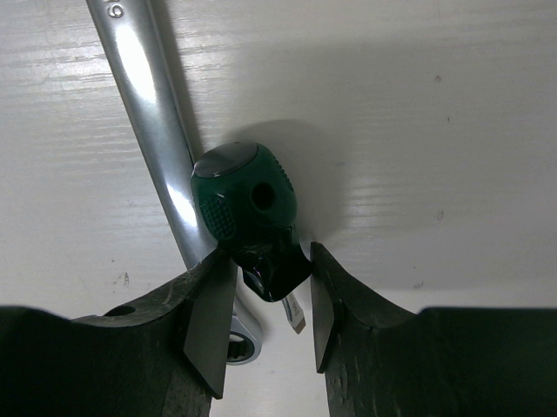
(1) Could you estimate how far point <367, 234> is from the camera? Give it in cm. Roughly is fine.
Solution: 15 cm.
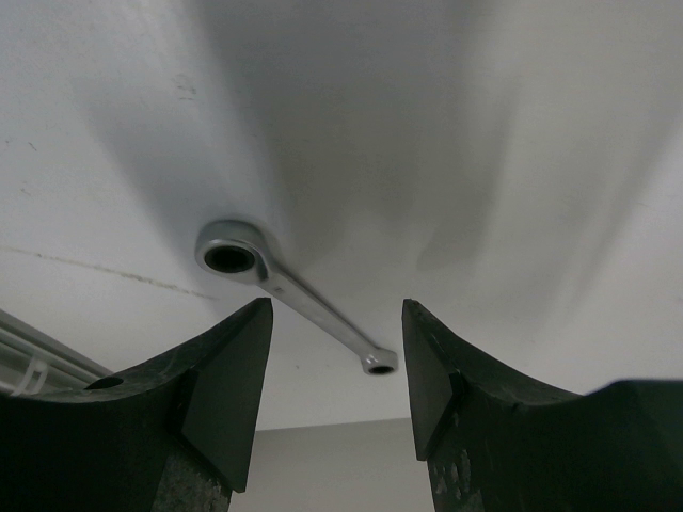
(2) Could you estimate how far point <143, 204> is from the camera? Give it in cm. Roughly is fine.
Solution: 12 cm.
